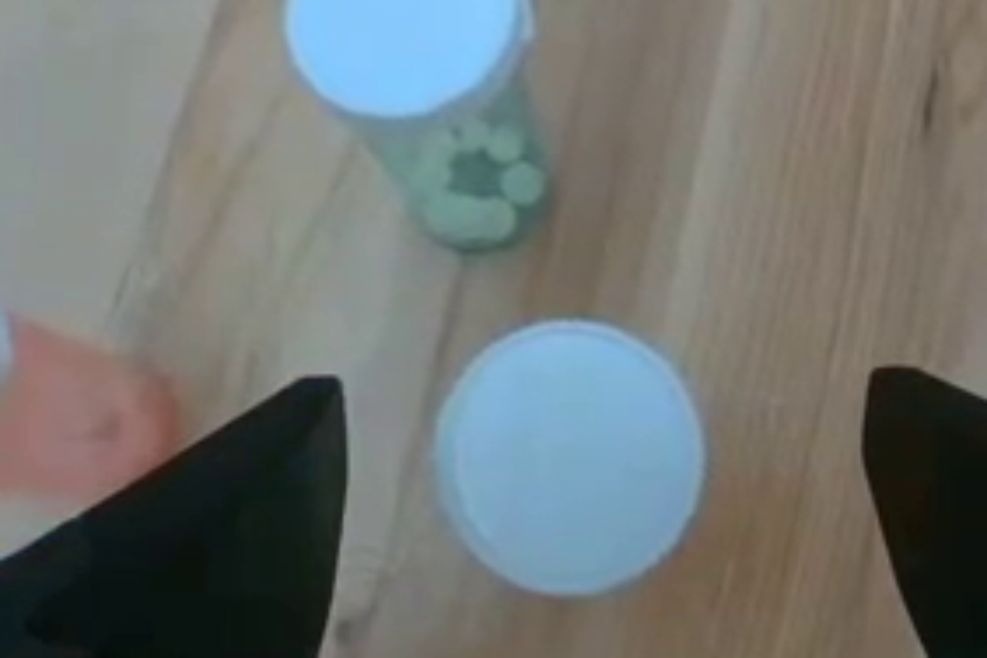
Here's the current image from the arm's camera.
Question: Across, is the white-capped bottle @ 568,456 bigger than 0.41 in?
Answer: yes

